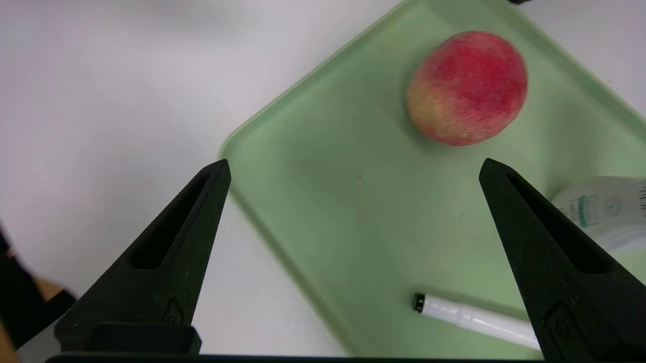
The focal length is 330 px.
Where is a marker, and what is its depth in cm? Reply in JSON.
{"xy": [481, 320], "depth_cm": 21.2}
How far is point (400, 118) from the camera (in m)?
0.26
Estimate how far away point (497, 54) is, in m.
0.19
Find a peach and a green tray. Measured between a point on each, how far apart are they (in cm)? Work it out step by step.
Peach: pixel (467, 89), depth: about 18.9 cm
Green tray: pixel (357, 194), depth: about 24.9 cm
Gap across the image: about 8.6 cm
Depth gap = 24.9 - 18.9 = 6.0 cm
Total distance = sqrt(gap across the image^2 + depth gap^2) = sqrt(8.6^2 + 6.0^2) = 10.5 cm
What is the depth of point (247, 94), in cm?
27.5
